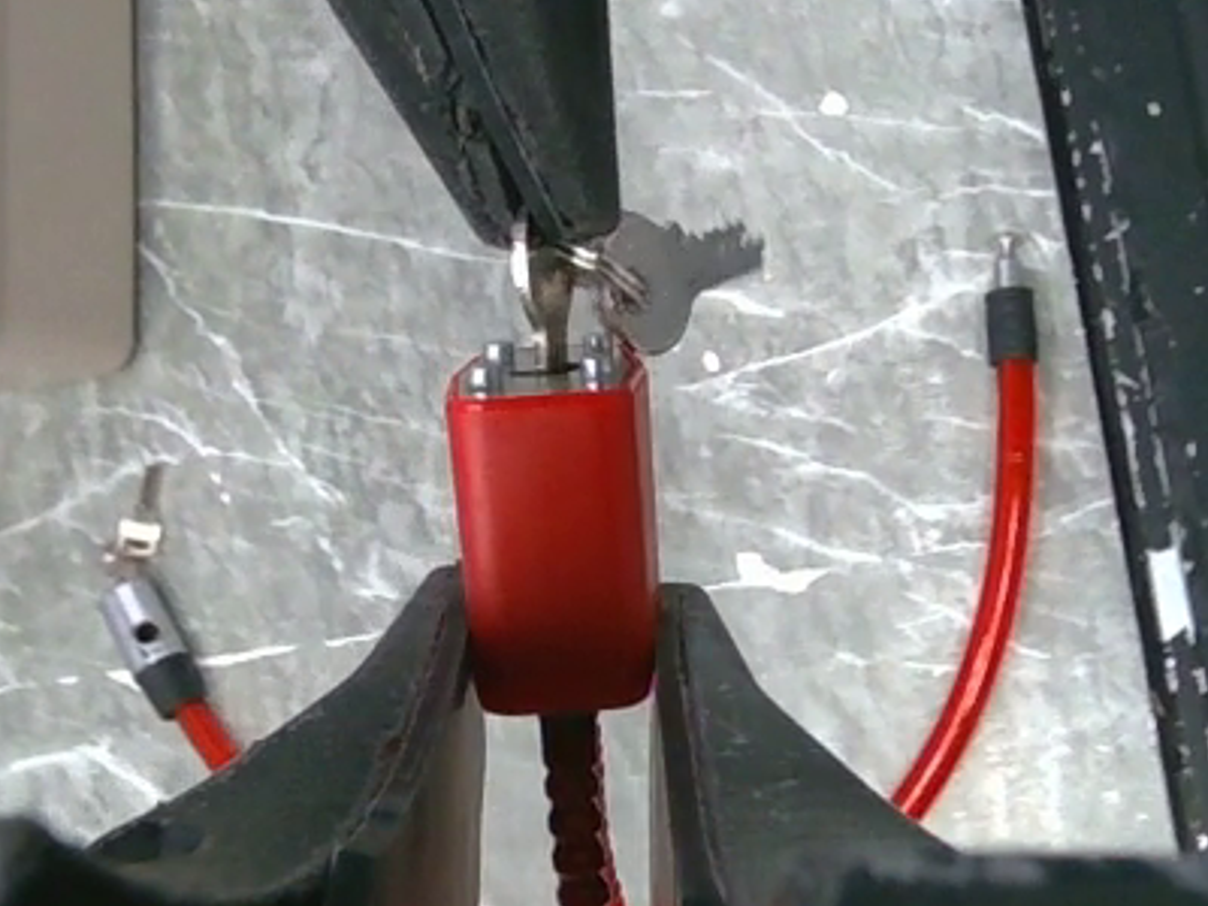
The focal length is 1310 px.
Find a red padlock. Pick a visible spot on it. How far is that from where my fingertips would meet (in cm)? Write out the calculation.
Where the fingertips would meet: pixel (583, 605), depth ≈ 14.9 cm
Red padlock: pixel (548, 430), depth ≈ 11.7 cm
Forward = object depth - fingertip depth = 11.7 - 14.9 = -3.2 cm
Right of the fingertips ≈ -0.2 cm
Down from the fingertips ≈ -1.9 cm
Straight-line distance = sqrt(forward^2 + right^2 + down^2) = sqrt((-3.2)^2 + (-0.2)^2 + (-1.9)^2) = 3.7 cm
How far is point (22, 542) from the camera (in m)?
0.611
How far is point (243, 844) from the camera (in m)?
0.074
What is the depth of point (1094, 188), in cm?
45.2
